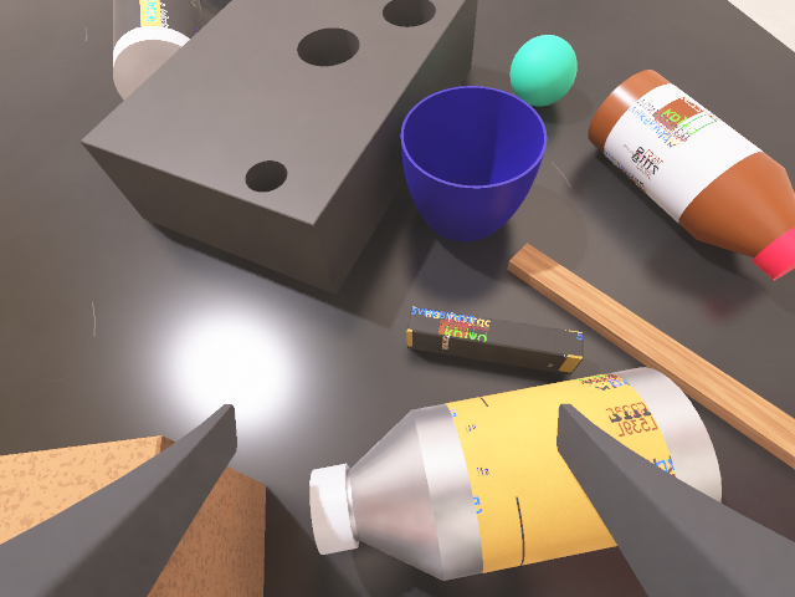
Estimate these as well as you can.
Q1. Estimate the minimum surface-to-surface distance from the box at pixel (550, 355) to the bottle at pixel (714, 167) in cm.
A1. 9.2 centimeters

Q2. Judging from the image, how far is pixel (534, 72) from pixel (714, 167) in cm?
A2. 12.2 centimeters

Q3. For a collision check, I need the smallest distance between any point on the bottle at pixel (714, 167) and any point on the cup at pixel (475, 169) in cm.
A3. 5.3 centimeters

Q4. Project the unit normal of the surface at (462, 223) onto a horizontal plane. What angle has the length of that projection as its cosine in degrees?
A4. 11°

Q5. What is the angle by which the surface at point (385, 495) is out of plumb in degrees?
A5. 57°

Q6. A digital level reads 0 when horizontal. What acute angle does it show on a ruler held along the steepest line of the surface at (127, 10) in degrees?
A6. 19°

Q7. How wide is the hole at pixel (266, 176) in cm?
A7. 2.0 centimeters

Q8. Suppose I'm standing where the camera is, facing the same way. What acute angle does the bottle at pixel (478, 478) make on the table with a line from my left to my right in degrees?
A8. 10°

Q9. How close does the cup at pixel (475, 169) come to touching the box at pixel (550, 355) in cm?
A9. 4.9 centimeters

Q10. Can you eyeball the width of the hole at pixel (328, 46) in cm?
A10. 3.6 centimeters

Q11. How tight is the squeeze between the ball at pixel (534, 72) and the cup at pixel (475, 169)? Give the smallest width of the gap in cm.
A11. 5.8 centimeters

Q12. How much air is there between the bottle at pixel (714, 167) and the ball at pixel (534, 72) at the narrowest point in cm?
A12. 3.7 centimeters

